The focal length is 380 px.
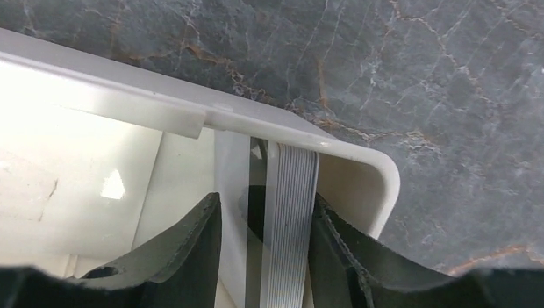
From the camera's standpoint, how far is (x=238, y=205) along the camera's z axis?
0.140m

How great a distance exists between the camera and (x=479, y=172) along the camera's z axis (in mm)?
220

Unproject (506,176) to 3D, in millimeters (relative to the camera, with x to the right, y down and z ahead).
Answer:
(141, 14, 229)

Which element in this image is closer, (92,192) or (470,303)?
(470,303)

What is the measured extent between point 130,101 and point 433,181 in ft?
0.585

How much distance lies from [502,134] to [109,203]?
0.208 metres

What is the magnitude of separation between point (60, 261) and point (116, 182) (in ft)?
0.137

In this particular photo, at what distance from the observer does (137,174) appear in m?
0.153

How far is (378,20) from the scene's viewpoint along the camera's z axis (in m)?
0.164

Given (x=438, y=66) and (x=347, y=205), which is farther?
(x=438, y=66)

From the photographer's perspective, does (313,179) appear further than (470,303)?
Yes

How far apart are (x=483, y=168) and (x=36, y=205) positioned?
0.742ft

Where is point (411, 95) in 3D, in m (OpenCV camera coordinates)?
(0.068, -0.029, 0.185)

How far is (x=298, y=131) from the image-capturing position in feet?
0.331

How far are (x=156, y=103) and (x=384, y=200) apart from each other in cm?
7.3

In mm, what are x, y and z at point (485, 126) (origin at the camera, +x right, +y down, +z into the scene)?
(117, -15, 208)

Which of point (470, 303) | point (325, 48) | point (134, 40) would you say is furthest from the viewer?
point (325, 48)

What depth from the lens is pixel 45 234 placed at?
0.494 feet

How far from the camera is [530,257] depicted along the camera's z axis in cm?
27.0

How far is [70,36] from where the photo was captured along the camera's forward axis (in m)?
0.131

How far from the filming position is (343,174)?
12.9 centimetres

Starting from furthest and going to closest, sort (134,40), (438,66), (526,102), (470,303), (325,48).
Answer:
(526,102), (438,66), (325,48), (134,40), (470,303)

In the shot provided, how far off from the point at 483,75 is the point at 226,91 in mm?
132
